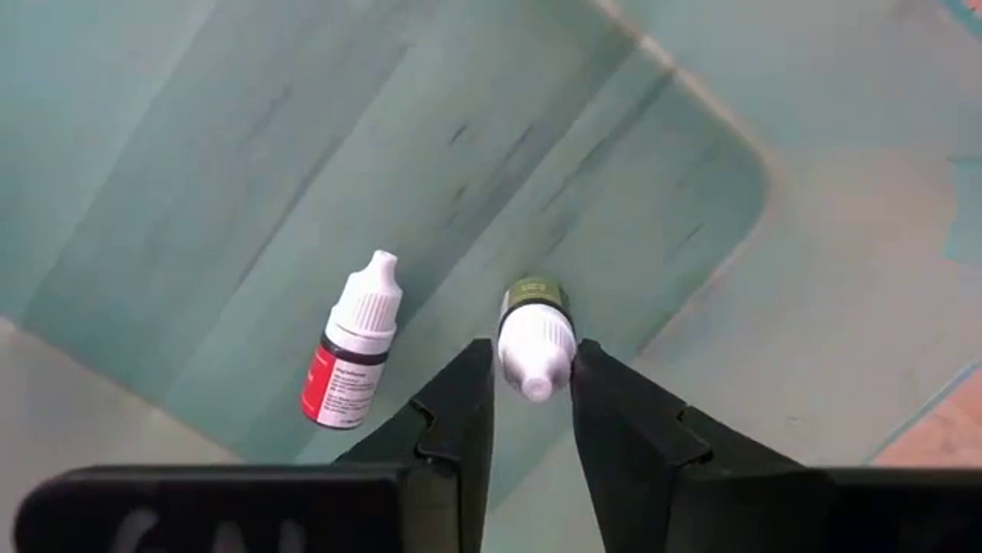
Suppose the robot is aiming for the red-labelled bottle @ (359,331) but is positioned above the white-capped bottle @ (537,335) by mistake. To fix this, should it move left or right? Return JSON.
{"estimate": "left"}
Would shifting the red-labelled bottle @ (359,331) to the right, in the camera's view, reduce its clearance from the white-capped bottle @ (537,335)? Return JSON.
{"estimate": "yes"}
